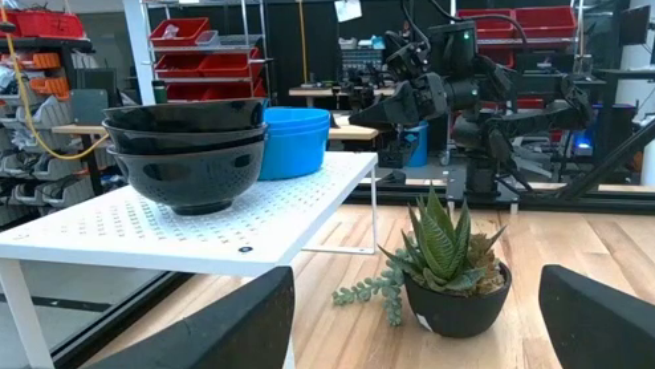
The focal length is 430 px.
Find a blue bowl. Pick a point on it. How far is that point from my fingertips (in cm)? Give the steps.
Where the fingertips would meet: pixel (422, 289), depth ≈ 11.0 cm
Blue bowl: pixel (295, 150), depth ≈ 44.4 cm
Forward = object depth − fingertip depth = 44.4 − 11.0 = 33.4 cm
Right of the fingertips ≈ -10.1 cm
Down from the fingertips ≈ -8.5 cm
Distance = √(forward² + right² + down²) = √(33.4² + (-10.1)² + (-8.5)²) = 35.9 cm
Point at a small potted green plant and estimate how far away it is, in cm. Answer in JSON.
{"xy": [454, 276], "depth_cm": 37.8}
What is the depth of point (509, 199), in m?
0.761
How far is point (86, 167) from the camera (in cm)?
275.4
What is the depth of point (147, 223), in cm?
32.5
